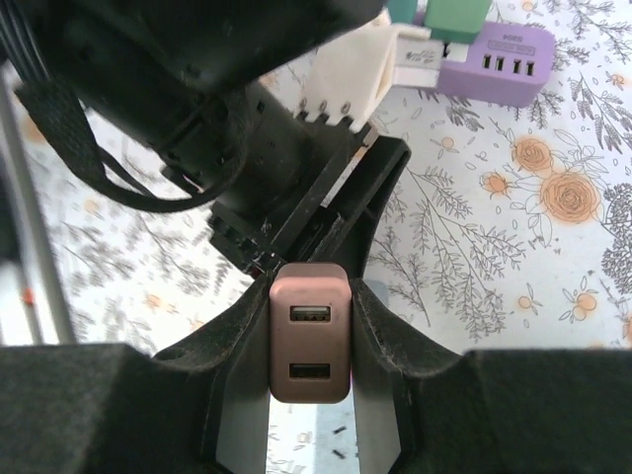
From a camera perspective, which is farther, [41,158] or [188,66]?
[41,158]

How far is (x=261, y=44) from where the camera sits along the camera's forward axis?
0.343 ft

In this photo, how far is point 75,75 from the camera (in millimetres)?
130

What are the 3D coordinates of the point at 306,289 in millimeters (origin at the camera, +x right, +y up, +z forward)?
(-3, -16, 112)

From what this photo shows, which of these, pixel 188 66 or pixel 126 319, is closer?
pixel 188 66

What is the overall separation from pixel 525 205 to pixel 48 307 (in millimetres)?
373

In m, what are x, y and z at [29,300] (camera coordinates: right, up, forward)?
(-0.225, -0.051, 0.300)

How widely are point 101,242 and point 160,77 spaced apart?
21.3cm

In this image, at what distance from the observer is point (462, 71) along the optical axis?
0.290 meters

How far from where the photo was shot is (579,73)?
0.314 meters

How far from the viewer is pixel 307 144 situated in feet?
0.619

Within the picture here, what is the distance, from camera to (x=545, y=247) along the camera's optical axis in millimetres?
282

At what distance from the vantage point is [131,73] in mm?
134

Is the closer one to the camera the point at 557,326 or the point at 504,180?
the point at 557,326

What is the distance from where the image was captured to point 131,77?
0.135m

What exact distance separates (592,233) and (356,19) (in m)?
0.269

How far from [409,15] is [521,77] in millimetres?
95
